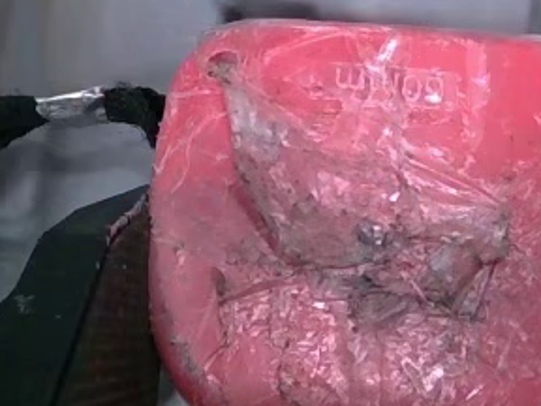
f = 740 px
Query: please estimate depth for the spot at pixel <136, 324>
Reply in plain English.
Result: Approximately 8 centimeters.
Query: dist the spot at pixel <262, 329> to the spot at pixel <49, 96>? Reply in plain English.
Result: They're about 5 centimeters apart.
Query: Verify: the spot at pixel <481, 258> has smaller depth from the camera than the spot at pixel <49, 96>.
Result: Yes
Query: Based on this photo, what's the distance between the spot at pixel <136, 324> and the spot at pixel <393, 203>? Reply in plain English.
Result: About 3 centimeters apart.
